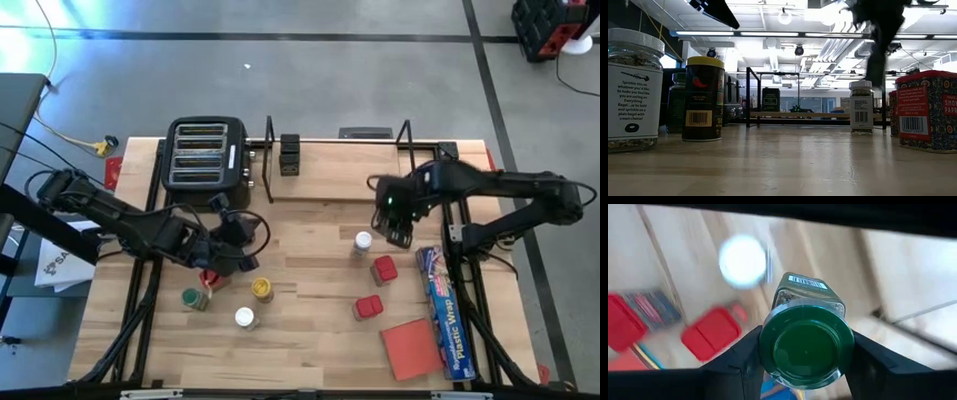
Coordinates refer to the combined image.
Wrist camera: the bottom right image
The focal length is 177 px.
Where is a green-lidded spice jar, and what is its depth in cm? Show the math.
Position in the image: (806, 346)
Opposite edges: (763, 323), (854, 344)
Size in the image = √((854 - 763)² + (344 - 323)²) = 93 px
True size ≈ 4.3 cm
Distance = focal length × true size / size in the image = 177 × 4.3 / 93 = 8.2 cm
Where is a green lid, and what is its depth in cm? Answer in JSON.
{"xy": [771, 339], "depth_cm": 8.2}
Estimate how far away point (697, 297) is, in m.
0.280
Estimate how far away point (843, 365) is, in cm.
8.3
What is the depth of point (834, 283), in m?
0.280
